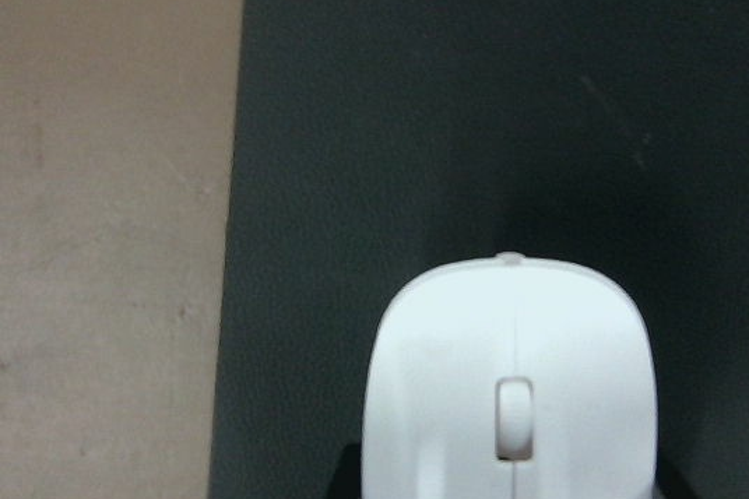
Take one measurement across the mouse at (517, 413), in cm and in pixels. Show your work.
Physical span ≈ 5.6 cm
Opposite edges: (364, 413), (656, 413)
Span in the image = 656 - 364 = 292 px
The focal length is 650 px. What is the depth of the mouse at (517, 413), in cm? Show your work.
Distance from the camera = focal length · physical span / span in the image = 650 · 5.6 / 292 = 12.5 cm
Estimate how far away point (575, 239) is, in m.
0.17
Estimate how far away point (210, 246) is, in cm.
16.2
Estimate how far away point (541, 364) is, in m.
0.12
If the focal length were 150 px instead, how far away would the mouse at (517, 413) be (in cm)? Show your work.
Distance from the camera = focal length · physical span / span in the image = 150 · 5.6 / 292 = 2.9 cm
